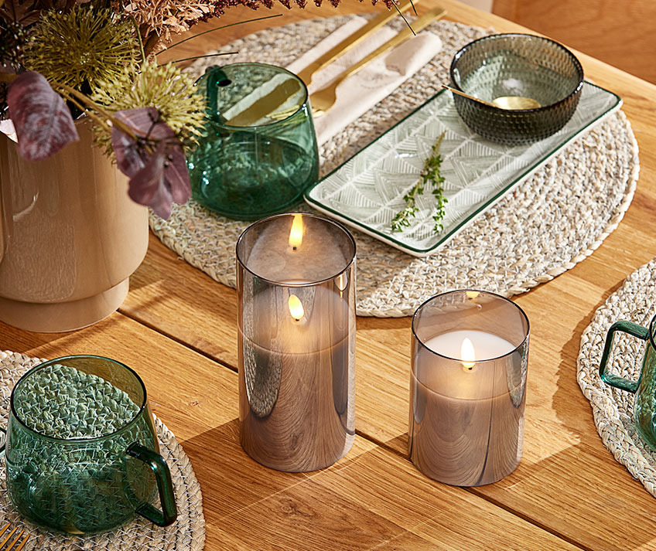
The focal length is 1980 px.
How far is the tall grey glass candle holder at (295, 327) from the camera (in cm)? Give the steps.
Opposite edges: (296, 213), (295, 472)
Actual span: about 17.1 cm
Span in the image = sqrt((296 - 295)^2 + (472 - 213)^2) = 259 px
Distance from the camera = focal length * actual span / span in the image = 1980 * 17.1 / 259 = 130.7 cm
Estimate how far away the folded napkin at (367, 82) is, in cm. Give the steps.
Opposite edges: (314, 129), (438, 36)
Actual span: about 13.2 cm
Span in the image = sqrt((438 - 314)^2 + (129 - 36)^2) = 155 px
Distance from the camera = focal length * actual span / span in the image = 1980 * 13.2 / 155 = 168.6 cm
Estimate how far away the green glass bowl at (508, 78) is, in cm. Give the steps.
Opposite edges: (450, 82), (583, 82)
Actual span: about 11.0 cm
Span in the image = 583 - 450 = 133 px
Distance from the camera = focal length * actual span / span in the image = 1980 * 11.0 / 133 = 163.8 cm
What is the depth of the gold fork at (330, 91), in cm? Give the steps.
Opposite edges: (312, 108), (444, 9)
Actual span: about 14.0 cm
Span in the image = sqrt((444 - 312)^2 + (108 - 9)^2) = 165 px
Distance from the camera = focal length * actual span / span in the image = 1980 * 14.0 / 165 = 168.0 cm
